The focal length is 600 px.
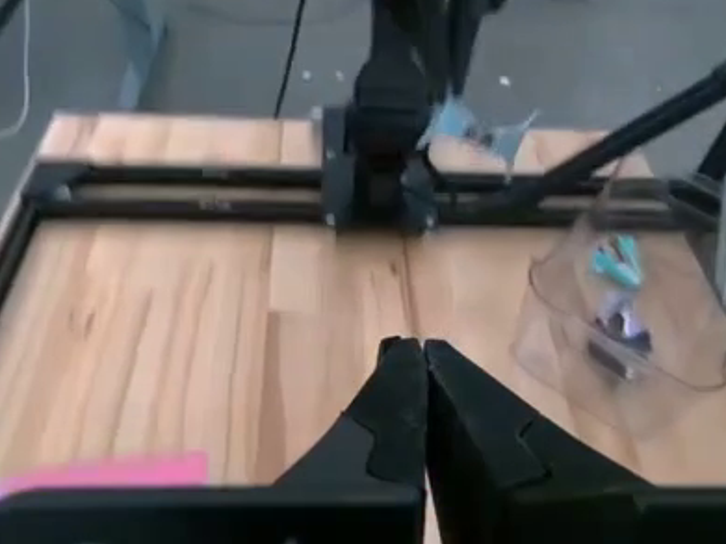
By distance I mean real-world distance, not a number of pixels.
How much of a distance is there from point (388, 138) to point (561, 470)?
0.535m

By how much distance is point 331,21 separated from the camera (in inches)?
103.11

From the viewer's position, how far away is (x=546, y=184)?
0.638 m

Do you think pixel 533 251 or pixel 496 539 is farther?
pixel 533 251

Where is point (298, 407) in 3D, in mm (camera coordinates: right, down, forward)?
(-56, 118, 525)

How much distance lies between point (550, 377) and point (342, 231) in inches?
10.45

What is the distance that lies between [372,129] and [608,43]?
2.518 meters

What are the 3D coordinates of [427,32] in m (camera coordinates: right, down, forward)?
(0.030, -0.111, 0.277)

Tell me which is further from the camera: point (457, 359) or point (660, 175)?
point (660, 175)

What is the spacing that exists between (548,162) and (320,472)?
29.58 inches

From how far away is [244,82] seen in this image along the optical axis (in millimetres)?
2284

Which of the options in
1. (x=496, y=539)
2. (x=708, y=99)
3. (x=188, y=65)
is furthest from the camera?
(x=188, y=65)

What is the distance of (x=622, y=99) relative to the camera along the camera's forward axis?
2.377m

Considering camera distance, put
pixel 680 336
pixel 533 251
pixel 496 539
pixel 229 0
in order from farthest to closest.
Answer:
pixel 229 0 → pixel 533 251 → pixel 680 336 → pixel 496 539

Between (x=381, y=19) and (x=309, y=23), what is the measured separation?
2.233m

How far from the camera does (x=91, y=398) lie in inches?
20.40

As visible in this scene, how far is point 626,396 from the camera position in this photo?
1.729 feet

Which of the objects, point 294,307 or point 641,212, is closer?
point 294,307

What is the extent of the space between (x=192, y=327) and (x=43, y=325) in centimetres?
13.6

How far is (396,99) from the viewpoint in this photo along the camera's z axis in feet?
1.808

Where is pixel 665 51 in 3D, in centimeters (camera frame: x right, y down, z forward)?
(135.3, -98.8, 264.3)

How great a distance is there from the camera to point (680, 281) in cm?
64.7

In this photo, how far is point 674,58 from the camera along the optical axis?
102.83 inches
